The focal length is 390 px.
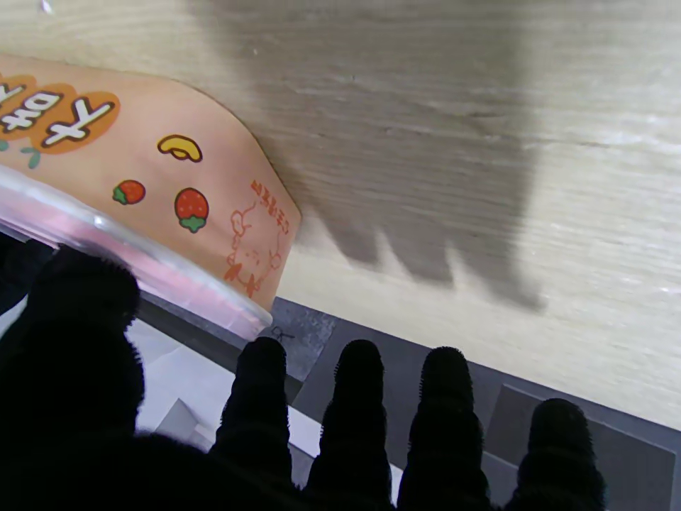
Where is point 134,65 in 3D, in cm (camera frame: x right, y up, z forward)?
(-6.3, 5.8, 11.4)

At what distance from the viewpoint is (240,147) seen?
12.2 centimetres

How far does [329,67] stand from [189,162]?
0.05 meters

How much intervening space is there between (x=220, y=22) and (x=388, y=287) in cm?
15.9

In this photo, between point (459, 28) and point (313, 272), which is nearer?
point (459, 28)

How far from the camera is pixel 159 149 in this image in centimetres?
10.5

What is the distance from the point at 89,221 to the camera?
0.288 feet

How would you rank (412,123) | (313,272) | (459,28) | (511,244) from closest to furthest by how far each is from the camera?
(459,28) < (412,123) < (511,244) < (313,272)

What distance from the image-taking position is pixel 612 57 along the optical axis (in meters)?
0.07

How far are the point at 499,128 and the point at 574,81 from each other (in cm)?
1.9

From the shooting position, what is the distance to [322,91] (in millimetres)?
99

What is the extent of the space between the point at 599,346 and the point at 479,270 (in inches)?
3.18

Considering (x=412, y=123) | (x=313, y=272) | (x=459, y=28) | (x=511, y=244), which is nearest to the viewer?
(x=459, y=28)

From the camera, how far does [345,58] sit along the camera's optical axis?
8.7 centimetres

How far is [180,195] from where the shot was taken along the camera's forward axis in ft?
0.35

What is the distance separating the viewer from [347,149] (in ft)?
0.39

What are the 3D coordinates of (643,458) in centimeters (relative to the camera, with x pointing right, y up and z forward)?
(21.7, -14.6, 28.8)

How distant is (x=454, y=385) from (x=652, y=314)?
0.259ft

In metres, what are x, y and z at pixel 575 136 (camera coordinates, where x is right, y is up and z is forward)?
(0.050, 0.026, 0.087)

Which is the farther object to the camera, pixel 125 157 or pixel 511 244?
pixel 511 244

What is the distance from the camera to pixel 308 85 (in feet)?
0.32

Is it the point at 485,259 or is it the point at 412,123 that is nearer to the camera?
the point at 412,123

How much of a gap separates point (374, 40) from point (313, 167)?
57 mm
